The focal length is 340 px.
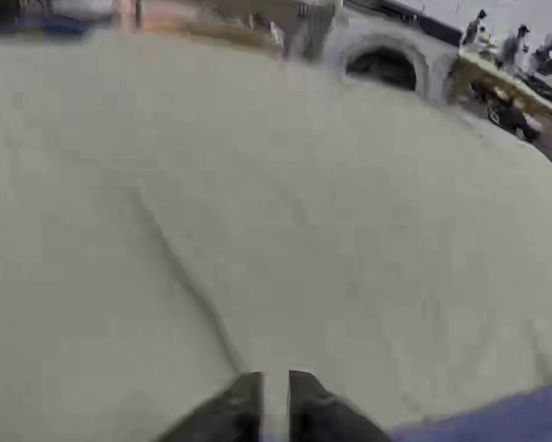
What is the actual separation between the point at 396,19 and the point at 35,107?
1.31 m

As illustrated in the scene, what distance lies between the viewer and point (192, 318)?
0.24 m

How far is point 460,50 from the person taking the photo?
124.1cm

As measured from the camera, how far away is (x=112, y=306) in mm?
227

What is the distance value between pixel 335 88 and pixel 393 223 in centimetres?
49.2

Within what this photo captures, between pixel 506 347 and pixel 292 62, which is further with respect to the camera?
pixel 292 62

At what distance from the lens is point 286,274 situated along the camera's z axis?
0.980 ft

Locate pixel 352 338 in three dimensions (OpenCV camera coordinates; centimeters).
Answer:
(6.4, 9.8, 26.5)

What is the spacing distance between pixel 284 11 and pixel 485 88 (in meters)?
4.64

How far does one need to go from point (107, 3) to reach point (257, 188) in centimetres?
376.8

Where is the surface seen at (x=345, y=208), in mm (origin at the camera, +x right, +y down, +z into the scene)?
(82, -15, 398)

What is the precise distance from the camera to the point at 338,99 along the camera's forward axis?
28.09 inches

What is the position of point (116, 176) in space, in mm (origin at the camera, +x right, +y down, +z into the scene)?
(-169, -47, 331)

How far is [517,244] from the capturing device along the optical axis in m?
0.46

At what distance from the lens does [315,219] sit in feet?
1.20

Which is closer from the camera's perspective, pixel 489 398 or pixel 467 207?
pixel 489 398

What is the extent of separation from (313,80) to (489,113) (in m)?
4.34

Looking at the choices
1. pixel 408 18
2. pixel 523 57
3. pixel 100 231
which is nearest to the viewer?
pixel 100 231

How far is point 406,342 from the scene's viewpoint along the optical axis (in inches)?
10.85

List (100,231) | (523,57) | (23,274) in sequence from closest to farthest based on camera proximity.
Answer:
(23,274)
(100,231)
(523,57)

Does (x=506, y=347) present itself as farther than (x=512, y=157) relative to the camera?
No

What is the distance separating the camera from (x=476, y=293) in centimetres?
34.8

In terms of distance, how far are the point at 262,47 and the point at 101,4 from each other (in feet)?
8.56
